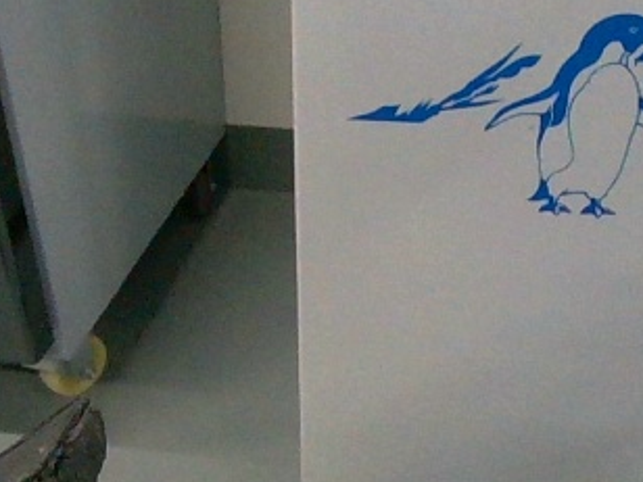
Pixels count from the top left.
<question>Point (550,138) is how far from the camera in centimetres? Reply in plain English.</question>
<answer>Its depth is about 45.5cm.</answer>
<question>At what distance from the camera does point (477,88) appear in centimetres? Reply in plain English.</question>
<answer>It's 45.0cm away.</answer>
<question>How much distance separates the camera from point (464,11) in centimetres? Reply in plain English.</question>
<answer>Somewhere near 42.7cm.</answer>
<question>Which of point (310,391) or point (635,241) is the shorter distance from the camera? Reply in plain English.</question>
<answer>Closer: point (635,241)</answer>
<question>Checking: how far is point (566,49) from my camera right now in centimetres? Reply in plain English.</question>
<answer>42.9cm or so.</answer>
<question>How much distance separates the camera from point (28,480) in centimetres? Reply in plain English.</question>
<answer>Estimated at 8.3cm.</answer>
